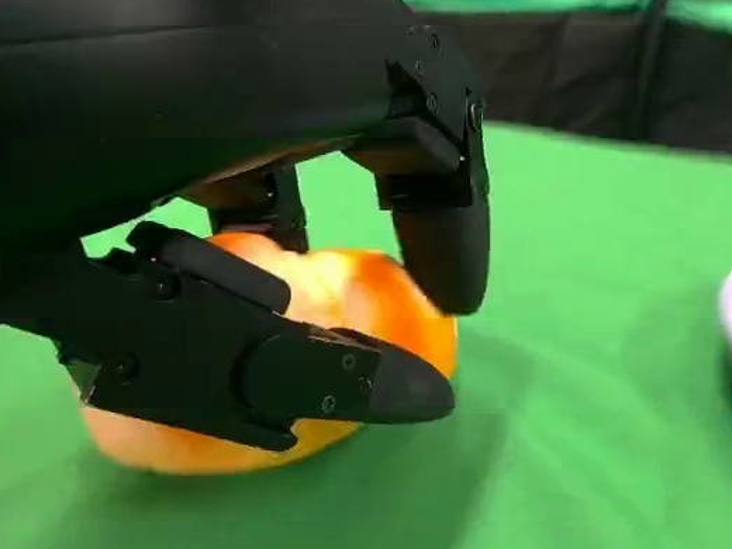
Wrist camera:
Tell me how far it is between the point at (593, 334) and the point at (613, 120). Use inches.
29.0
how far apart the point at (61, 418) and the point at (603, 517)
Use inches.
6.5
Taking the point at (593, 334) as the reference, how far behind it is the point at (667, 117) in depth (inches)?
23.9
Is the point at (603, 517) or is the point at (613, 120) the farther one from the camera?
point at (613, 120)
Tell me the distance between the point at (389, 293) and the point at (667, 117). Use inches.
33.1
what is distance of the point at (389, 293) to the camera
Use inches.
6.2
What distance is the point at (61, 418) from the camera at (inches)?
7.2
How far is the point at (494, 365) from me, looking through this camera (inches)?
7.8
